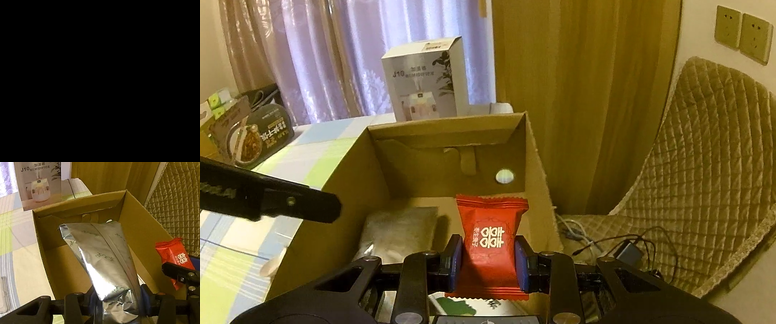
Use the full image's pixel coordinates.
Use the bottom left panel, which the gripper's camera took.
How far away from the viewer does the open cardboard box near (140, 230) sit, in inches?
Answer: 13.2 in
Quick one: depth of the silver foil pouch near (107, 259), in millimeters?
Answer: 117 mm
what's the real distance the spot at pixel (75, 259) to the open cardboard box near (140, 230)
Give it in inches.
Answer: 6.4 in
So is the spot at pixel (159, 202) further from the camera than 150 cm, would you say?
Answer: No
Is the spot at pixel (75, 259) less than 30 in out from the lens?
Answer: Yes
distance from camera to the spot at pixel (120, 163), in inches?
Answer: 25.2 in
